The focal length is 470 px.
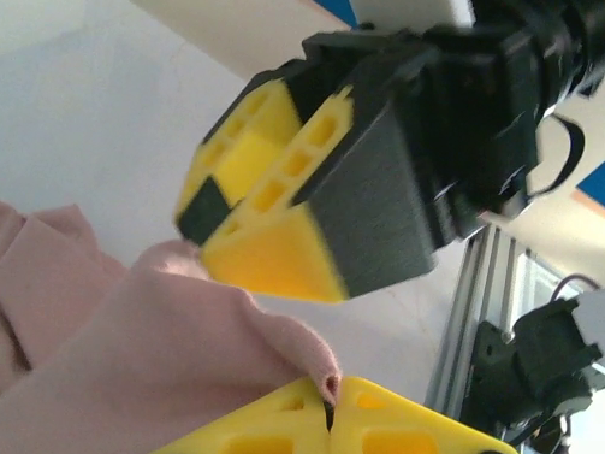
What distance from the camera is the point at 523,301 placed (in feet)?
2.105

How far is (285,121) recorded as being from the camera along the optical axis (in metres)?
0.168

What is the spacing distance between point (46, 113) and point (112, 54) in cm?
14.8

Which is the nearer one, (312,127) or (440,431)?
(440,431)

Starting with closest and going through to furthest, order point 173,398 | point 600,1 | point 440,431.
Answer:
point 440,431
point 173,398
point 600,1

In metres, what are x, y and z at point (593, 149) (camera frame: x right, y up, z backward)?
(0.390, 0.103, -0.613)

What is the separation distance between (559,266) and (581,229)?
77mm

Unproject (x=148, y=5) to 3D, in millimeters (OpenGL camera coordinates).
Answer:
(-251, 361, -779)

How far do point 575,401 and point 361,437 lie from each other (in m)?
0.420

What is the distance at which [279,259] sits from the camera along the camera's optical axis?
0.415 feet

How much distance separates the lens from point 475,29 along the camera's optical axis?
13.0cm

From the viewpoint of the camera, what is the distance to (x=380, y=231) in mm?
130

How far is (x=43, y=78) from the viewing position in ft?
1.746

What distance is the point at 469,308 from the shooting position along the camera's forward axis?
23.01 inches

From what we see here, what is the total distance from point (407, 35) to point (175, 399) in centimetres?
12.4

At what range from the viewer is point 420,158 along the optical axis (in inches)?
5.24

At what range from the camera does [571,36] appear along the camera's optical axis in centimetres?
16.3

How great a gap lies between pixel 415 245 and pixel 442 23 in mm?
69

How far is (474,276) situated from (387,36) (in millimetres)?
545

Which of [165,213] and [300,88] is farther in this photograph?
[165,213]

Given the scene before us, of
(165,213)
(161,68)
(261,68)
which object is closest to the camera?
(165,213)

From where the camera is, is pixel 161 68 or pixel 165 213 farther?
pixel 161 68

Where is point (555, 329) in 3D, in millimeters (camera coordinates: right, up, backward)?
(225, -91, -409)
